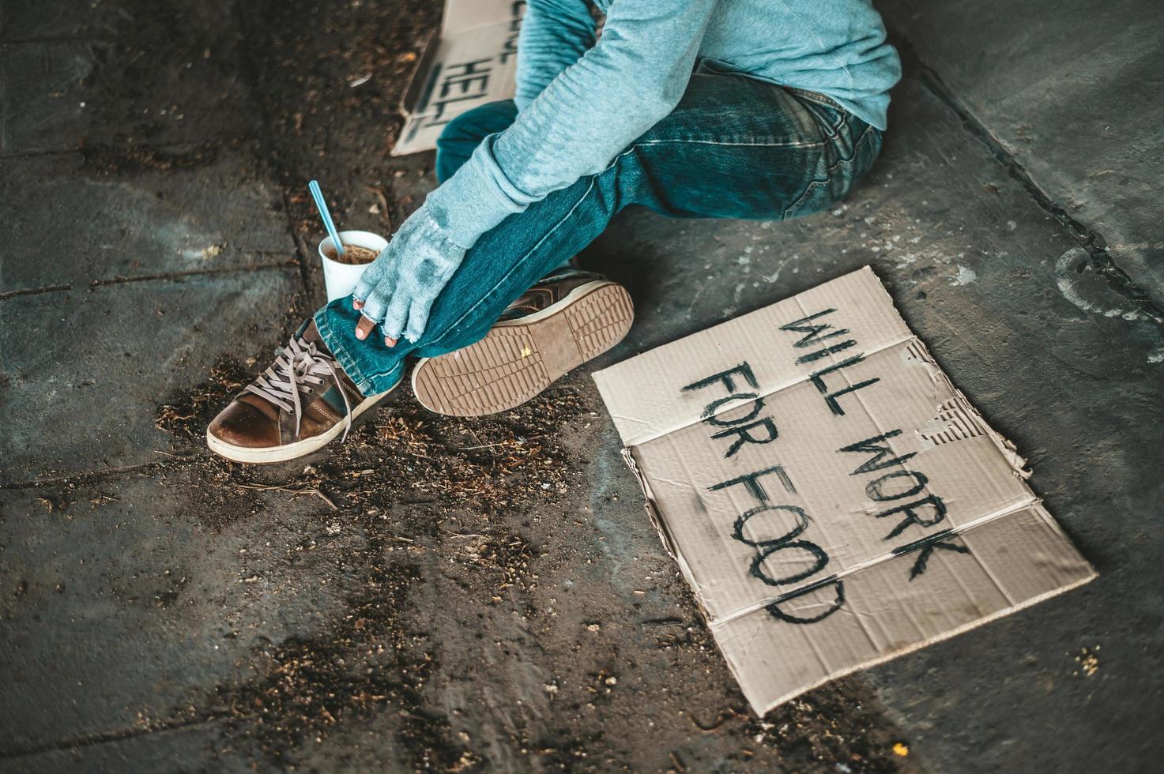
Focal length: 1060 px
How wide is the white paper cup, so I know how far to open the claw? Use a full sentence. From the image, the width of the white paper cup is estimated at 0.07 metres.
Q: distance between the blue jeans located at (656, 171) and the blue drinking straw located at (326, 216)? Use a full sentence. The actual distance between the blue jeans located at (656, 171) and the blue drinking straw located at (326, 216) is close to 0.41 metres.
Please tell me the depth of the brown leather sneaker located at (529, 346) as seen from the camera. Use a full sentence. From where the picture was taken, the brown leather sneaker located at (529, 346) is about 1.32 metres away.
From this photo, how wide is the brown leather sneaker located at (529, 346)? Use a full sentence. Measured across, the brown leather sneaker located at (529, 346) comes to 0.11 metres.
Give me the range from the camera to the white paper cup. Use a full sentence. In this image, the depth of the white paper cup is roughly 1.33 metres.
